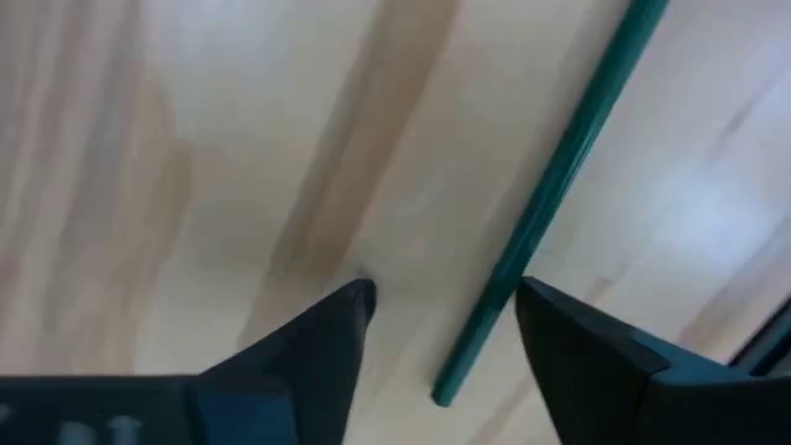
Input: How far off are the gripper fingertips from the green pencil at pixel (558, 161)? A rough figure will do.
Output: Roughly 5 centimetres.
